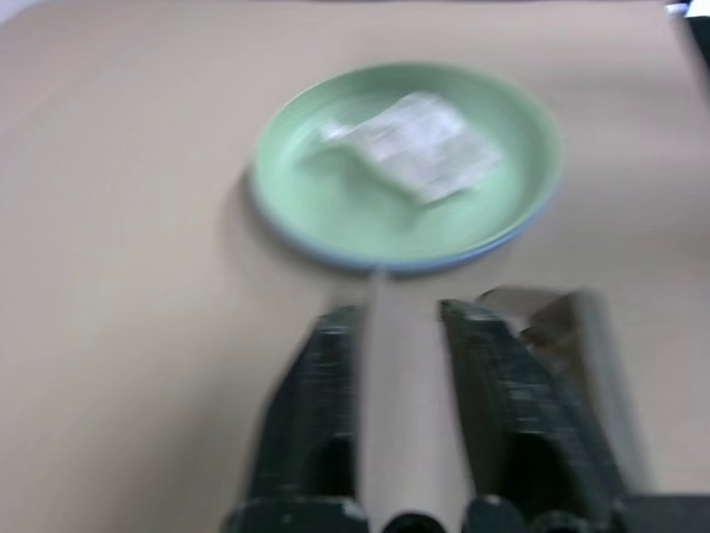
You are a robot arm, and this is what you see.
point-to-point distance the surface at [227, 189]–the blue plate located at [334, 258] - 0.106 m
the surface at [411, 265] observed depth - 0.219 m
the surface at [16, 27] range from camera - 0.467 m
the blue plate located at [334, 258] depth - 0.227 m
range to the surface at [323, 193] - 0.269 m
